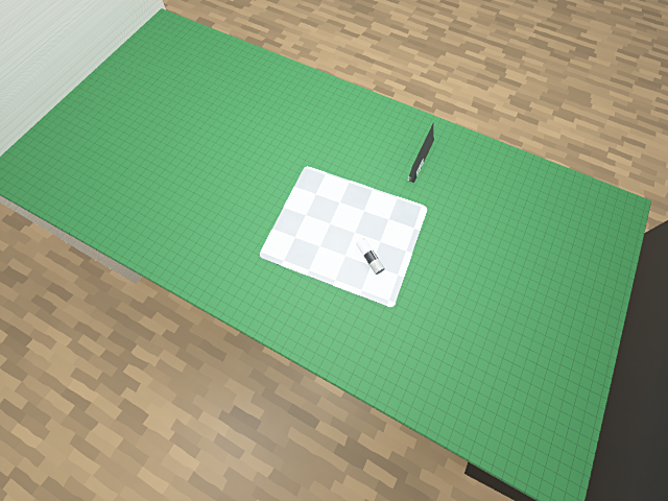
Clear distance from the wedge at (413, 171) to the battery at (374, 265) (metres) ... 0.166 m
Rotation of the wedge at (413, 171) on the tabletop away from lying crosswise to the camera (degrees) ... 64°
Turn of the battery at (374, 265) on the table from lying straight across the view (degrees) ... 61°
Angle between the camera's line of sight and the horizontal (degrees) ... 67°
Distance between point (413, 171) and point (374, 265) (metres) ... 0.214 m
